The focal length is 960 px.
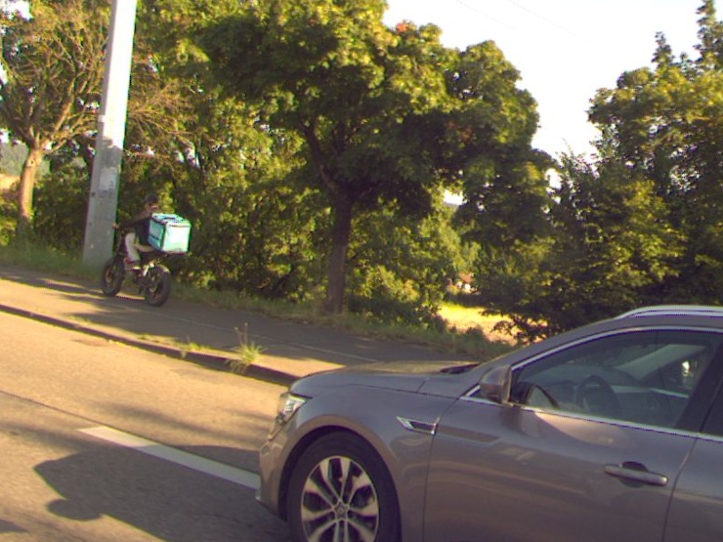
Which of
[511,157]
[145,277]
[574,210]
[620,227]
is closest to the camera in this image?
[511,157]

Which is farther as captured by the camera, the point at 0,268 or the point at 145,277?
the point at 0,268

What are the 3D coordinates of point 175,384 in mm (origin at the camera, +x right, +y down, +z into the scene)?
(-1707, 1029, 9437)

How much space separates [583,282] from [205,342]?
362 inches

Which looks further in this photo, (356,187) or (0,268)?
(0,268)

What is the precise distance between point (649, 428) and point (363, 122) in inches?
468

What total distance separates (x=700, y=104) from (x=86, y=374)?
7997 millimetres

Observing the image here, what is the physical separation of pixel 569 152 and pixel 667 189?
7.13ft

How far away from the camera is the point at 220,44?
567 inches

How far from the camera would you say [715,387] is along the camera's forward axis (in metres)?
4.86

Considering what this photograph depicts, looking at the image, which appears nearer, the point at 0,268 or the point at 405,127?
the point at 405,127

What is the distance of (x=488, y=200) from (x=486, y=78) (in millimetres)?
1636

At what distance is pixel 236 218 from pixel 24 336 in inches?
384

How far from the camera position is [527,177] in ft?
41.7

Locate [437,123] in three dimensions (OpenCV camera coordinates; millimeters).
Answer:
(1149, -2095, 14159)

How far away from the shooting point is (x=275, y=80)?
14101mm

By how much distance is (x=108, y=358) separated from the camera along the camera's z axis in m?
10.6

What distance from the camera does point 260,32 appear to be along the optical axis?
48.7ft

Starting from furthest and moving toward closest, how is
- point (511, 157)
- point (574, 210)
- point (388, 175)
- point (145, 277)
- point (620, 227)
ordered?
point (574, 210), point (620, 227), point (145, 277), point (388, 175), point (511, 157)

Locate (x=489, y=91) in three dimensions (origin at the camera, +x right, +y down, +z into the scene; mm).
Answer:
(1802, -2390, 13191)

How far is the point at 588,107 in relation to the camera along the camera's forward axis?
12.9 m

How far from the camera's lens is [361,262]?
82.3ft

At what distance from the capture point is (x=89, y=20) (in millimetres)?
21997
